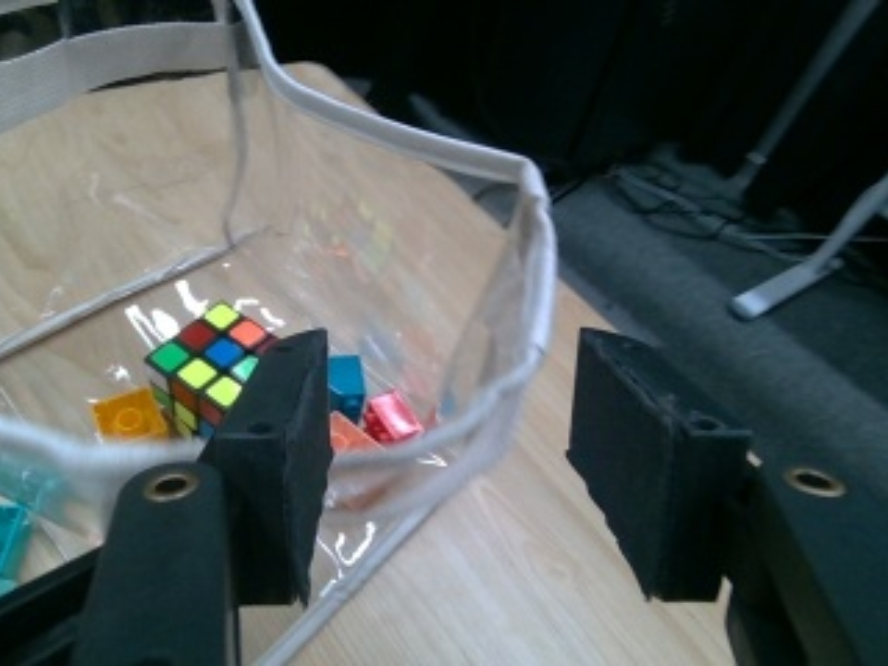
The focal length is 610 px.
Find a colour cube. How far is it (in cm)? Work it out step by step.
Pixel: (201, 367)
Edge pixels: (167, 414), (234, 312)
Apparent span = √((234 - 167)² + (414 - 312)²) = 122 px
Real span ≈ 6.5 cm
Depth = focal length × real span / apparent span = 610 × 6.5 / 122 = 32.5 cm
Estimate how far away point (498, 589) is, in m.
0.32
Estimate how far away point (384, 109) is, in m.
1.71
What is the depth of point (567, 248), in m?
1.62
